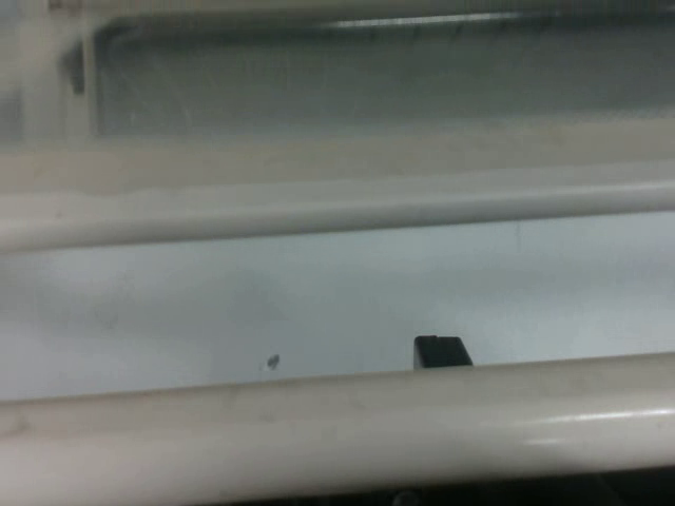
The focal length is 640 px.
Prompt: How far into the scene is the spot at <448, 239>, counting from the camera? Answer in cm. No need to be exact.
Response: ~29 cm

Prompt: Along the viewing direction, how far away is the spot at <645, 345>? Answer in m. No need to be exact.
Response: ~0.27 m

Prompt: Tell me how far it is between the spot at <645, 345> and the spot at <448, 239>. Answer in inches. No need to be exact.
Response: ~4 in

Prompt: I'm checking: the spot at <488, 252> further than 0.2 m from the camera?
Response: yes

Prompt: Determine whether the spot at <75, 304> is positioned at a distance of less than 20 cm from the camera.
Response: no

